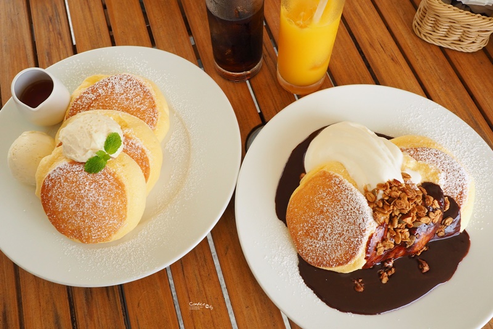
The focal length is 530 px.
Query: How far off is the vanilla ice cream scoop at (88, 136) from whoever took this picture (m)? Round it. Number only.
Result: 0.51
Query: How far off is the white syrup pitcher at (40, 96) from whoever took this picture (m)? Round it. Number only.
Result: 0.58
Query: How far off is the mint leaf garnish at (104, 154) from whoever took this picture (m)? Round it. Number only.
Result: 0.52
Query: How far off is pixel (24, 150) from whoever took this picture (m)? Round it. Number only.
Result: 0.56
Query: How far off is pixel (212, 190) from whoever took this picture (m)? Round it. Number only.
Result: 0.56
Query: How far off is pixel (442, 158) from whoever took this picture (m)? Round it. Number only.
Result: 0.54
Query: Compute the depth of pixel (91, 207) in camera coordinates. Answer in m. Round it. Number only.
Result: 0.52
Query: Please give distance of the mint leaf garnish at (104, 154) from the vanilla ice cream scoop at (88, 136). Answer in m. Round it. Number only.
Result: 0.02
